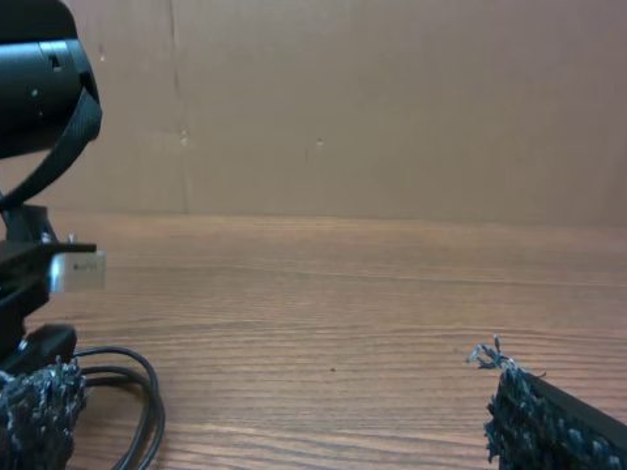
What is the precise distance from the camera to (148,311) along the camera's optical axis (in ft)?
1.36

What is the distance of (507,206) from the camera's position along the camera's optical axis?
633 millimetres

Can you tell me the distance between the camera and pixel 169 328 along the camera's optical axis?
1.286 ft

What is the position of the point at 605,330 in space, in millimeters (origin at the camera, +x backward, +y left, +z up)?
(-413, -276, -91)

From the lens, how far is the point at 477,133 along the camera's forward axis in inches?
23.18

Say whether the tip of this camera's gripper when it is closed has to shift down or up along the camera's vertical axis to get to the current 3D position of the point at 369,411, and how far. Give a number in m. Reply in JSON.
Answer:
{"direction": "down", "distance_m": 0.096}

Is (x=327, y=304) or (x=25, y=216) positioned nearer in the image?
(x=25, y=216)

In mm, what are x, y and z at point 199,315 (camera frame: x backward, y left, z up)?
(-410, 112, -79)

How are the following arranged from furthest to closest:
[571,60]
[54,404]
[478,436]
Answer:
[571,60] → [478,436] → [54,404]

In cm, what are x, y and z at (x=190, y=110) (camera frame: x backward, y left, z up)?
(-57.4, 17.0, 17.2)

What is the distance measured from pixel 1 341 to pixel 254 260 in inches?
13.66

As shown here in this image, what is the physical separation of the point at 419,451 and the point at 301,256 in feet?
0.92

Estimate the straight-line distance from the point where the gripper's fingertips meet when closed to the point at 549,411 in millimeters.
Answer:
51

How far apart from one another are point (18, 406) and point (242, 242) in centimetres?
48.9

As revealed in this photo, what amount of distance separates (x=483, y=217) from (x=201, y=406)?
1.621 ft

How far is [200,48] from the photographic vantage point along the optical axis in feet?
1.78

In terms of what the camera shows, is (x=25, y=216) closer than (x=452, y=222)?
Yes

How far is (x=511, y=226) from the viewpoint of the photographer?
2.058ft

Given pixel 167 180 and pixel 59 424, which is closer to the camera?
pixel 59 424

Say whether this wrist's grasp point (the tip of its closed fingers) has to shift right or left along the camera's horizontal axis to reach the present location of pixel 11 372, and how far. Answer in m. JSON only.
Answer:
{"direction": "left", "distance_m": 0.120}

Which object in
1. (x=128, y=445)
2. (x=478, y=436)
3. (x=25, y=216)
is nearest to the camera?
(x=25, y=216)

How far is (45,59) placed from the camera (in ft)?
0.57

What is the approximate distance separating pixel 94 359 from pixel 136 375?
4.8 cm

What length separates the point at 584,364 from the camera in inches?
14.57

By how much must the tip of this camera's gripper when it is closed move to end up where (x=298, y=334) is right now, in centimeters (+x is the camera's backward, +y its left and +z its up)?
(-29.5, 0.9, -5.7)

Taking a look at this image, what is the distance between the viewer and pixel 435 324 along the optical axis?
412 mm

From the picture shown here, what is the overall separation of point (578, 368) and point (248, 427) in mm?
277
